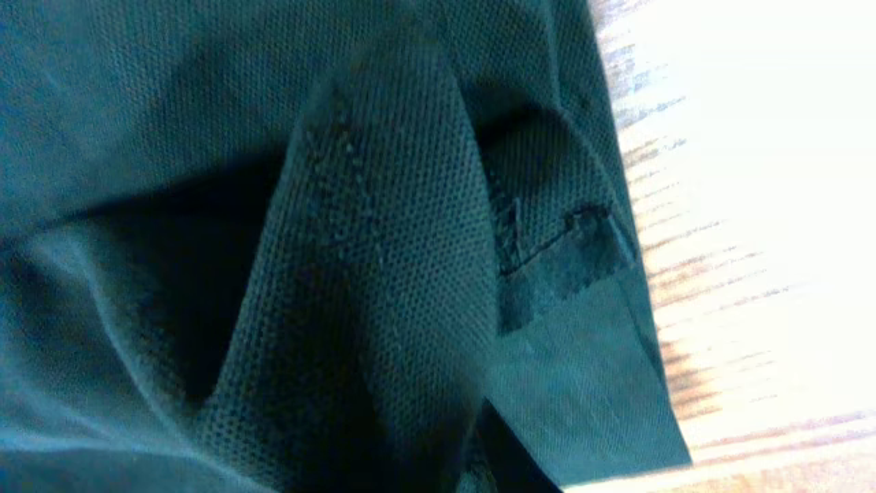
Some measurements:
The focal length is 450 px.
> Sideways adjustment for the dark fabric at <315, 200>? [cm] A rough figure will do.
Maybe 2 cm to the left.
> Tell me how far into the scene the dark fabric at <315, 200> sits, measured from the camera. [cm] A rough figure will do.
Roughly 7 cm from the viewpoint.
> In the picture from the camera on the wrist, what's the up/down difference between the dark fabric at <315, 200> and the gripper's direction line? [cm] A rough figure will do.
Approximately 5 cm up.
